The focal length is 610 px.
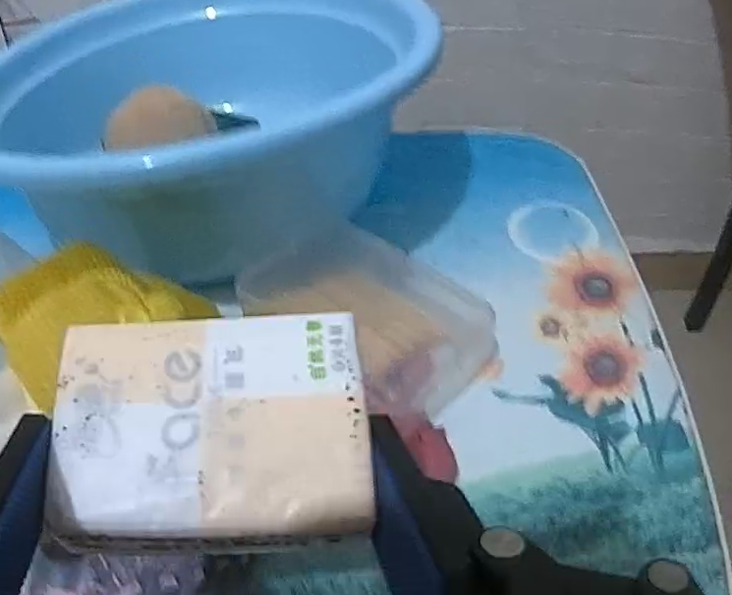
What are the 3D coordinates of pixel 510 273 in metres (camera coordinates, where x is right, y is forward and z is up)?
(0.069, 0.279, 0.011)

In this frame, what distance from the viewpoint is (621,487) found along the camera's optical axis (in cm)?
19.8

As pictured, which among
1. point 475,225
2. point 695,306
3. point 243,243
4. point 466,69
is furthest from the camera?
point 695,306

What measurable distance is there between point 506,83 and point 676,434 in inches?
26.68

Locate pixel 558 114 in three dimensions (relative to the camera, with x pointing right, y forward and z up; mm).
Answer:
(290, 817, 254)

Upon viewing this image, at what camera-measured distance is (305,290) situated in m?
0.258

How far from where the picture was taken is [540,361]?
241mm

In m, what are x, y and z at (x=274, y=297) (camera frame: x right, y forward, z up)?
(-0.038, 0.249, 0.000)

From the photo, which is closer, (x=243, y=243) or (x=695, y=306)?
(x=243, y=243)

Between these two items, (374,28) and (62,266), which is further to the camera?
(374,28)

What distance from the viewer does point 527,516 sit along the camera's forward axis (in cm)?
19.3

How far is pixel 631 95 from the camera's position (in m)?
0.783

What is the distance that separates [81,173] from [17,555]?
0.139 meters

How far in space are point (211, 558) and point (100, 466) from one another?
0.097 meters

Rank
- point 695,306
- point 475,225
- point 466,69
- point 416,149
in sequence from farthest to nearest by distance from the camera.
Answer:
point 695,306
point 466,69
point 416,149
point 475,225

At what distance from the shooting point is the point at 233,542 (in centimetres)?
10.3

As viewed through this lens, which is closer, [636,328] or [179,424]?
[179,424]

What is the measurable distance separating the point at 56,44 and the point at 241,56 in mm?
123

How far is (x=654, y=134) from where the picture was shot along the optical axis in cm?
82.5

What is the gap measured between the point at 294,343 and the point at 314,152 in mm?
123

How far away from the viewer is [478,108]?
2.700ft

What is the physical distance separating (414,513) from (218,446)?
0.040m

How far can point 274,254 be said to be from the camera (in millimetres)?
261
